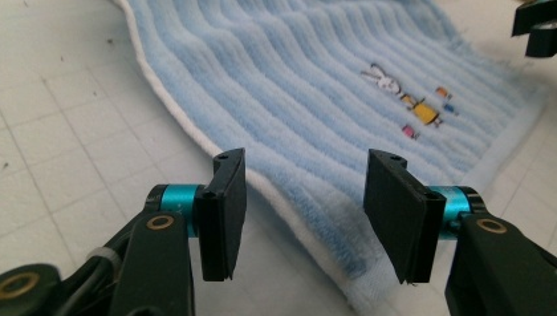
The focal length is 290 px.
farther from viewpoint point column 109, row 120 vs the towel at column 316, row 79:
towel at column 316, row 79
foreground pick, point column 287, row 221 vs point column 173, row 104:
point column 287, row 221
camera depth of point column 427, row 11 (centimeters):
25.3
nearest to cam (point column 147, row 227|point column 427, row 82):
point column 147, row 227
